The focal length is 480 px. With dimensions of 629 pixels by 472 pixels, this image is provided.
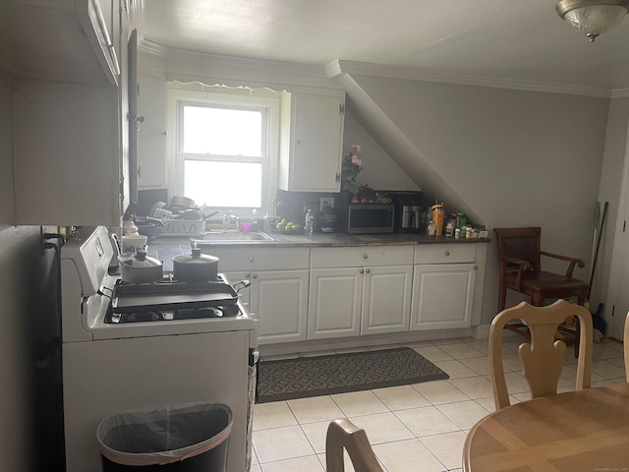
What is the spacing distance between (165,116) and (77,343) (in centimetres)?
205

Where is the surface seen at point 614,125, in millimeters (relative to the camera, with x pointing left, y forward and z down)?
(-2557, 4102, -942)

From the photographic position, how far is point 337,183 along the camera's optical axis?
3.80 meters

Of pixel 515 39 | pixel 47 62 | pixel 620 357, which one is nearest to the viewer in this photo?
pixel 47 62

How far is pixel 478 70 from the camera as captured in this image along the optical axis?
3.46 meters

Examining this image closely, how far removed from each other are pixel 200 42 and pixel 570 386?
3.25 metres

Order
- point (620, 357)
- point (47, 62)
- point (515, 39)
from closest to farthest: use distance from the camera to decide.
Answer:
point (47, 62), point (515, 39), point (620, 357)

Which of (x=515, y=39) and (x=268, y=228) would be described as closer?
(x=515, y=39)

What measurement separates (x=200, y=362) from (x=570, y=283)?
9.94 ft

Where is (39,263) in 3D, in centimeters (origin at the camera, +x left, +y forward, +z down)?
(101, 177, 10)

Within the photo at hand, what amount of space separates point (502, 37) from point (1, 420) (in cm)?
281

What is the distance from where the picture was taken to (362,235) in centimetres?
382

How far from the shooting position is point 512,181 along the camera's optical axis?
396cm

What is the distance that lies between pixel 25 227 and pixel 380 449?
6.10ft

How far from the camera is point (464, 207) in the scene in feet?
13.0

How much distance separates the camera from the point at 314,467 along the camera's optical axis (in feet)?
7.29

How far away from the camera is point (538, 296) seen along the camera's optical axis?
3531mm

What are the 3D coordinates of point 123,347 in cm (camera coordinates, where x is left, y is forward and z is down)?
(64, 162, 38)

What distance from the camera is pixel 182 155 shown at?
12.2ft

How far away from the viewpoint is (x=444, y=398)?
9.60 ft

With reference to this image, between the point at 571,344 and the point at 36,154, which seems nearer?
the point at 36,154

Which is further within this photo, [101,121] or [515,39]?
[515,39]

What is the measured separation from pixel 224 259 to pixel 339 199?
1.20 meters
